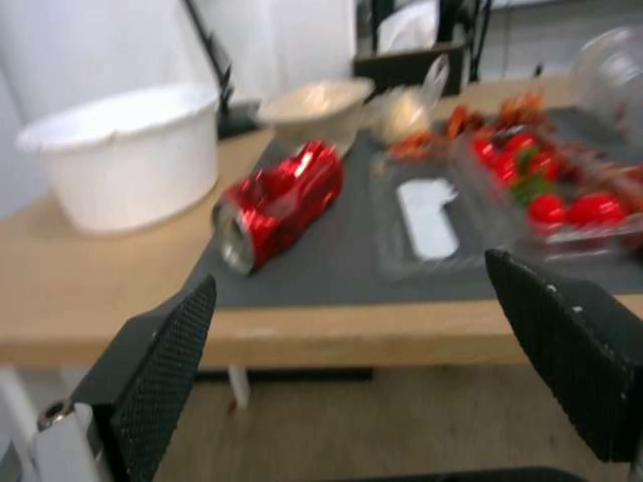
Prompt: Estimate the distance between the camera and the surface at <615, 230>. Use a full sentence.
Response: The camera sees the surface at <615, 230> at a depth of 23.2 centimetres.

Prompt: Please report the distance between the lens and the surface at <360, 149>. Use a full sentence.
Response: Measured from the camera, the surface at <360, 149> is 50.4 centimetres away.

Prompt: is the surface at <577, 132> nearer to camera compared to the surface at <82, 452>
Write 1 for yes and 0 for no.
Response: 0

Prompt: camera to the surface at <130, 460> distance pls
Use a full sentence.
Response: The surface at <130, 460> appears at a camera distance of 7.2 centimetres.

